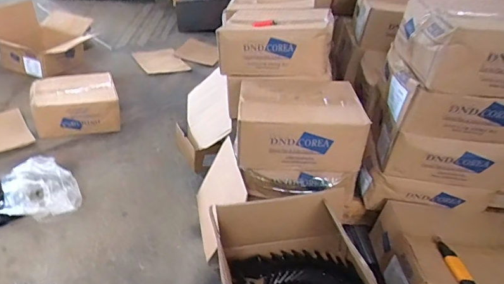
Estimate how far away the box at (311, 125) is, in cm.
109.8
